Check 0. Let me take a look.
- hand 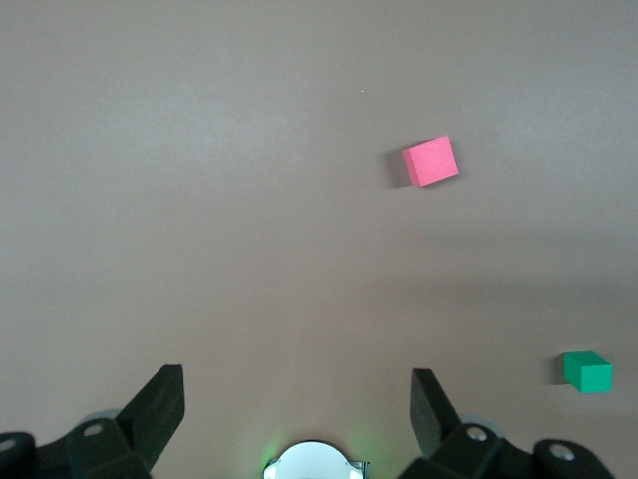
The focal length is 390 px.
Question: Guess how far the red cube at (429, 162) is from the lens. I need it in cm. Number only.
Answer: 58

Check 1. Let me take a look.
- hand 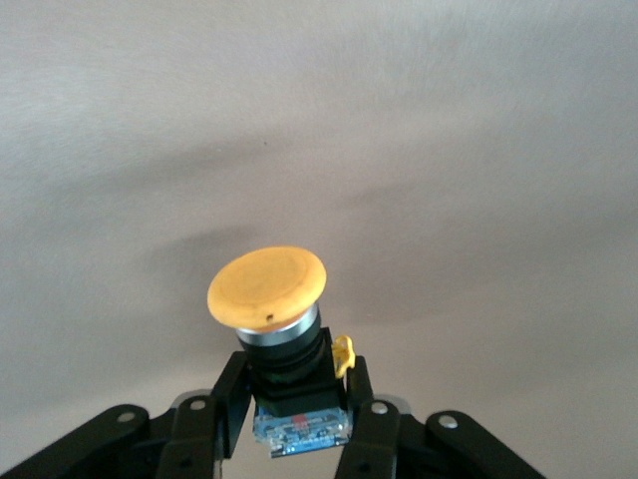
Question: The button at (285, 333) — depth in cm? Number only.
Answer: 12

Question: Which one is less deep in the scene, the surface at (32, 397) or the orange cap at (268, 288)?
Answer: orange cap at (268, 288)

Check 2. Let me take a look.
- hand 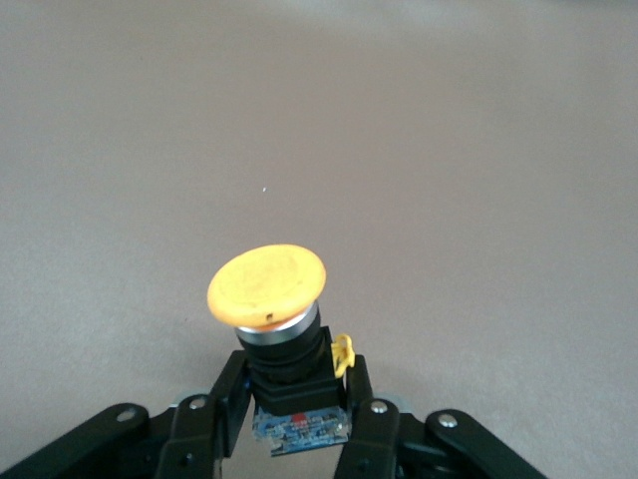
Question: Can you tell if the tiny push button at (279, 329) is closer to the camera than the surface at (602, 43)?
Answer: Yes

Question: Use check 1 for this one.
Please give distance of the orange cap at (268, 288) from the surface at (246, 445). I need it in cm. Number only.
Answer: 19

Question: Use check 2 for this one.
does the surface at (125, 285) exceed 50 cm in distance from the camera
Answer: No

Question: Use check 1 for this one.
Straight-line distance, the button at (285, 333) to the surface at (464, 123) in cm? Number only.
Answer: 14

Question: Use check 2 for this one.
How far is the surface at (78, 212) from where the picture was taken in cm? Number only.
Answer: 27

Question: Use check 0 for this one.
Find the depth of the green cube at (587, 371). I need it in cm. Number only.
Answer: 64

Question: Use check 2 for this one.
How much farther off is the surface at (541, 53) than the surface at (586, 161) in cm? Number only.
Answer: 5

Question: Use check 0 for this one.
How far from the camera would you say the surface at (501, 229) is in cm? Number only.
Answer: 65

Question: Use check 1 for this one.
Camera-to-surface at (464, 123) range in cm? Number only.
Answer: 19

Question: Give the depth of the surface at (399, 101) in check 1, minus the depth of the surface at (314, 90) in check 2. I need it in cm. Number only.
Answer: -14

